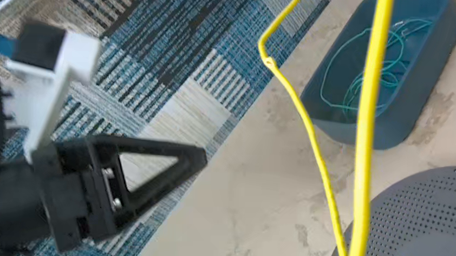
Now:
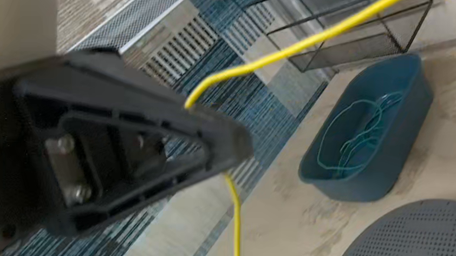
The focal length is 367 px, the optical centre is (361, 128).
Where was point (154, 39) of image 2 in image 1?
out of view
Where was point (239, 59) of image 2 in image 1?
out of view
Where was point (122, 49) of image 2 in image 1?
out of view
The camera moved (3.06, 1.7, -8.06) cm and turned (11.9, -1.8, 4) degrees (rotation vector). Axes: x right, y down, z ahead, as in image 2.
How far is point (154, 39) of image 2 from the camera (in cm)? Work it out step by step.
In image 1: out of view, so can't triangulate
Depth ≈ 73.5 cm
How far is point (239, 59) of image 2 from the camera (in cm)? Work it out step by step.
In image 1: out of view, so can't triangulate
Depth ≈ 84.5 cm
